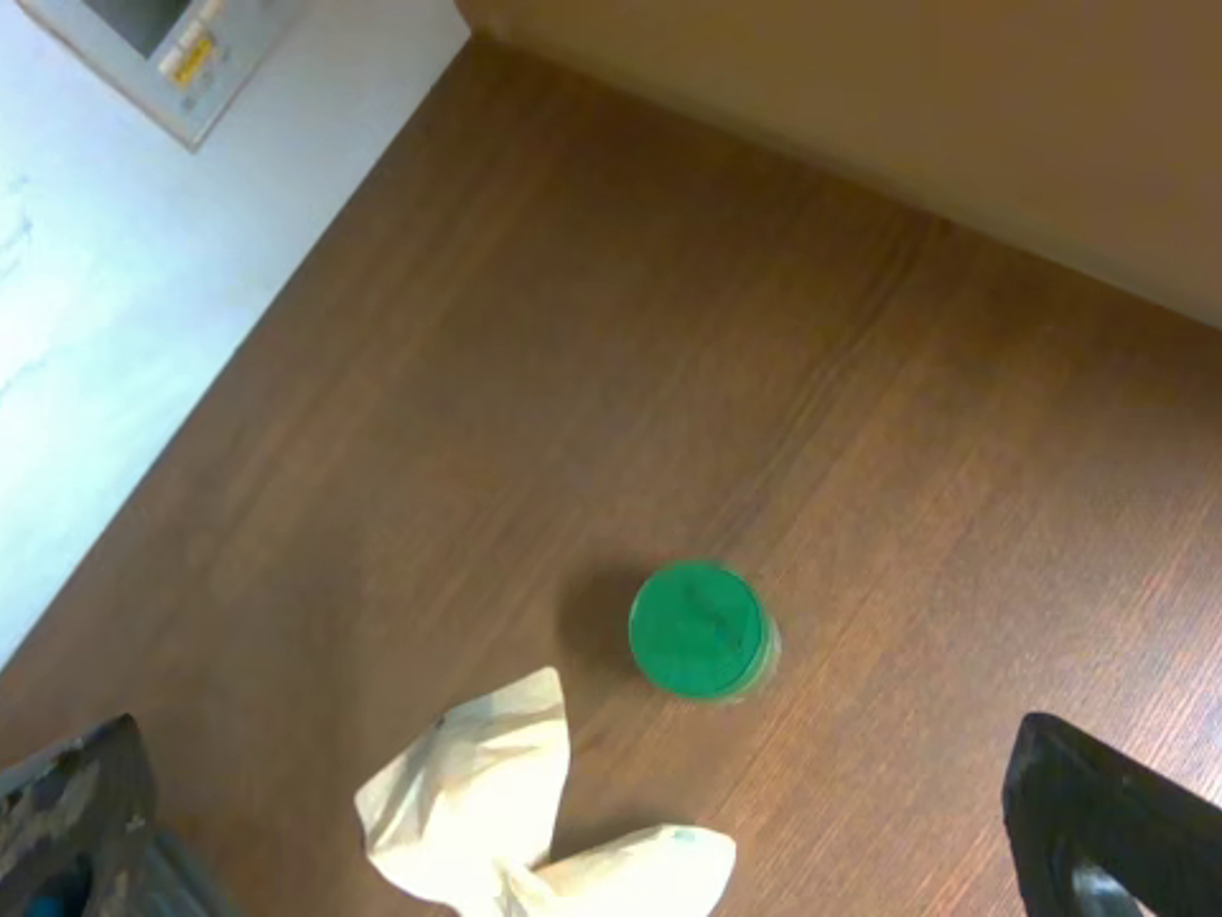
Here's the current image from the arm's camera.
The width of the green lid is 67 millimeters.
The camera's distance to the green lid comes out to 400 millimeters.
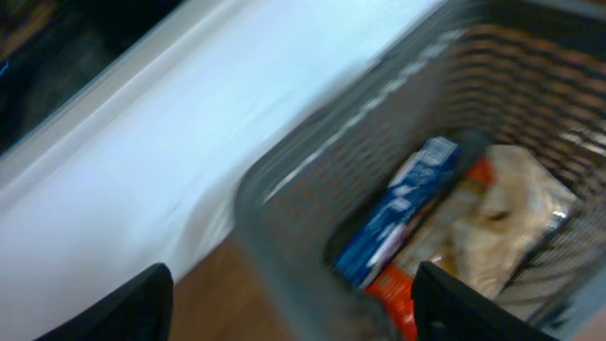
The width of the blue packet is 54 millimeters.
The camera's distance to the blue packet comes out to 478 millimeters.
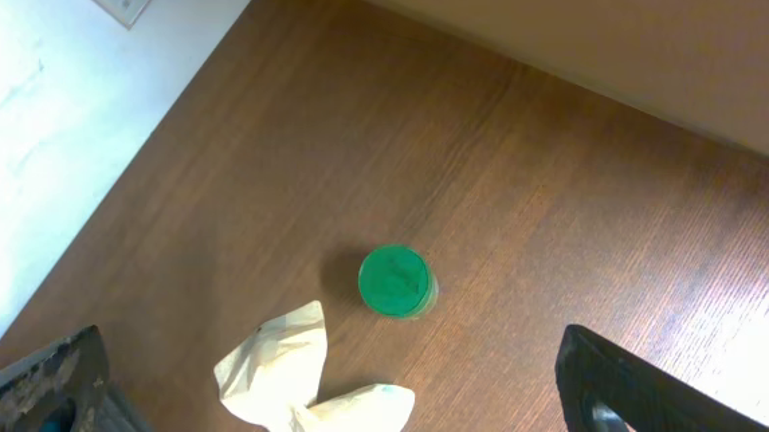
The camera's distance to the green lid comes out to 400 millimeters.
